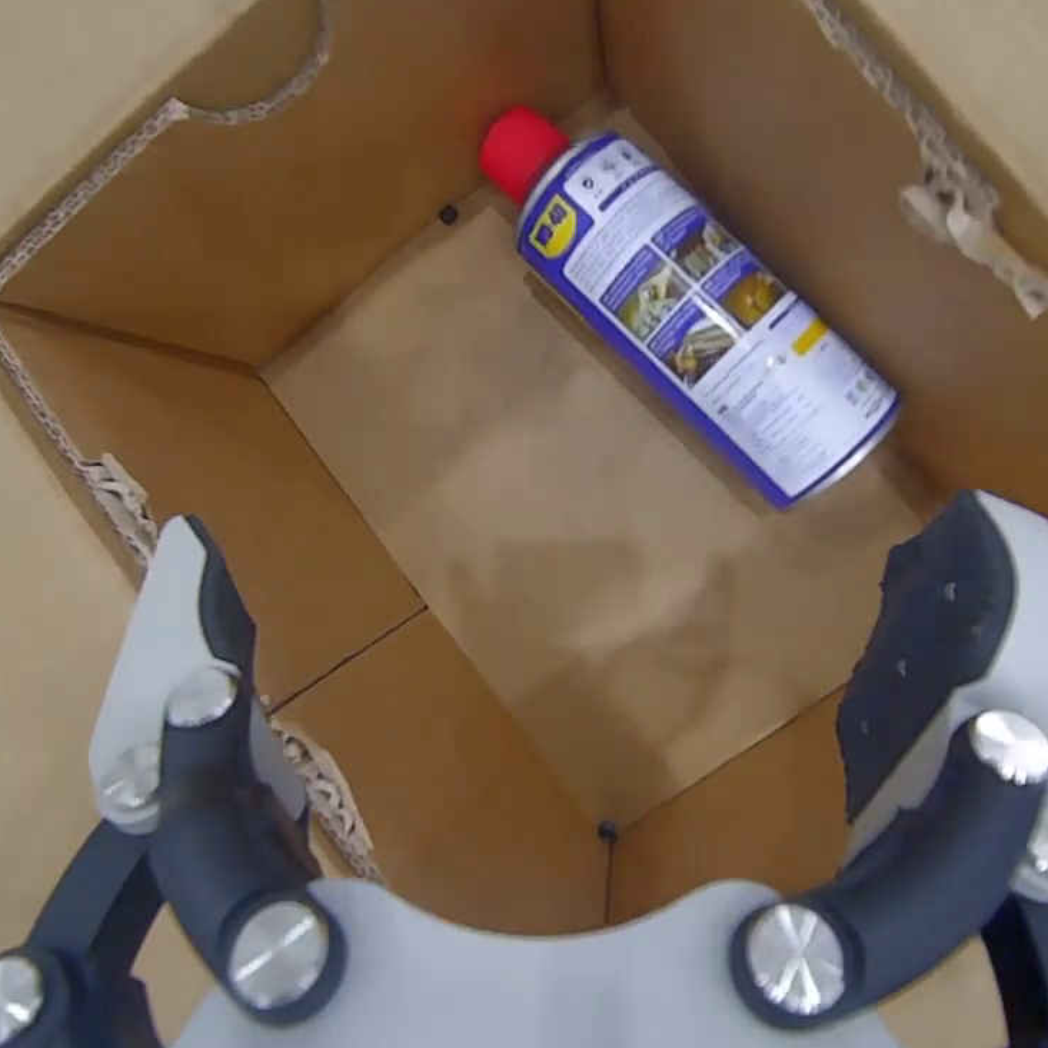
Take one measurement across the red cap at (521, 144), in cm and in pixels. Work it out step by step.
Real span ≈ 3.3 cm
Opposite edges: (493, 180), (544, 118)
Apparent span = √((544 − 493)² + (180 − 118)²) = 80 px
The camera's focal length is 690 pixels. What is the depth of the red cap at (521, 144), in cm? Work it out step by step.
Depth = focal length × real span / apparent span = 690 × 3.3 / 80 = 28.5 cm
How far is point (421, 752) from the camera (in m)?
0.240
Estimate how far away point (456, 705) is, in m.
0.290
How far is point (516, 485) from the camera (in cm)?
32.6
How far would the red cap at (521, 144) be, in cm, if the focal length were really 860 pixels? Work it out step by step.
Depth = focal length × real span / apparent span = 860 × 3.3 / 80 = 35.5 cm
